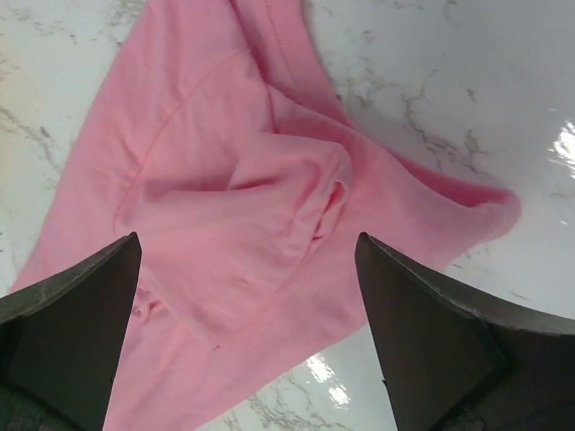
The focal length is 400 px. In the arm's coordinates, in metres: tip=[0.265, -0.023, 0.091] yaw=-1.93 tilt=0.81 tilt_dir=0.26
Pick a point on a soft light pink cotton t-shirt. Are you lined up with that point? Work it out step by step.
Soft light pink cotton t-shirt: pixel (219, 148)
Spot straight below the gripper: (325, 197)
Offset right in the picture ≈ -0.073 m
Offset up in the picture ≈ 0.023 m
Picture right, in the arm's axes = (cos(yaw), sin(yaw)) = (cos(-1.93), sin(-1.93)) = (-0.352, -0.936)
Picture up, in the arm's axes = (-sin(yaw), cos(yaw)) = (0.936, -0.352)
Move = offset right × picture right + offset up × picture up = -0.073 × (-0.352, -0.936) + 0.023 × (0.936, -0.352) = (0.047, 0.060) m
Goal = tip + move = (0.265, -0.023) + (0.047, 0.060) = (0.312, 0.037) m
Length of the move = √(0.047² + 0.060²) = 0.076 m
Lined up (within 0.02 m)? 0.076 ≥ 0.02, so no
